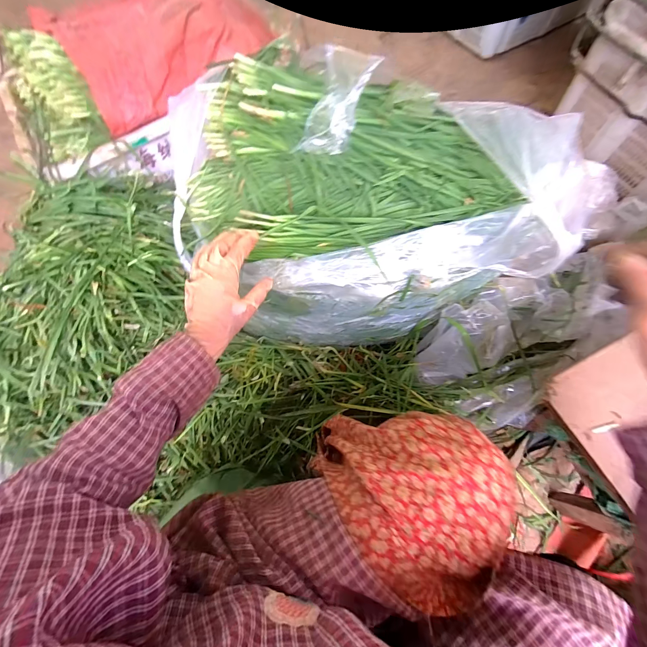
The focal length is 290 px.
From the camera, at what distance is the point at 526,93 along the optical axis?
3.467 feet

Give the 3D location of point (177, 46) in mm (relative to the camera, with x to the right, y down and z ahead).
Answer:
(-315, -597, 627)

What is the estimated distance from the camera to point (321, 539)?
303mm

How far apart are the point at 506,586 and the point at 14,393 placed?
2.913 ft

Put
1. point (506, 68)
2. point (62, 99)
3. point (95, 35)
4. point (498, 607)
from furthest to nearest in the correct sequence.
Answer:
point (506, 68) > point (95, 35) > point (62, 99) > point (498, 607)

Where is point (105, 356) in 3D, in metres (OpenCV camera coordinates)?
(-0.497, 0.076, 0.664)

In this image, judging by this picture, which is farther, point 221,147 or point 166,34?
point 166,34

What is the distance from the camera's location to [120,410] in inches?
11.62

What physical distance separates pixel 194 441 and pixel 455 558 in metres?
0.598

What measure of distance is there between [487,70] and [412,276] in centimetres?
135.1

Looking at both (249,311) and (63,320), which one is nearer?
(249,311)

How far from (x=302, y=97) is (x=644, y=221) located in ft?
3.034

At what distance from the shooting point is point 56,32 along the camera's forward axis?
0.652 m

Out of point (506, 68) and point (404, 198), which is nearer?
point (404, 198)

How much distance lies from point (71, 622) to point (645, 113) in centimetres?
129.2

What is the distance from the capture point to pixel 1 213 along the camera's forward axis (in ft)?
3.440

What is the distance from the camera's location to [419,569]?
10.71 inches

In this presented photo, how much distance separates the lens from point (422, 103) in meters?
0.465

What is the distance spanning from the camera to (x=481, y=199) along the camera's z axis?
46.1cm

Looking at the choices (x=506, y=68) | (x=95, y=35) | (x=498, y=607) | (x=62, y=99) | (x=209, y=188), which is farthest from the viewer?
(x=506, y=68)

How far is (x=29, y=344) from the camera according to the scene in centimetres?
59.2

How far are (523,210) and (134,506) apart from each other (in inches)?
36.66

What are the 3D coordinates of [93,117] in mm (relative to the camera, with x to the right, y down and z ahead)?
(-474, -425, 599)
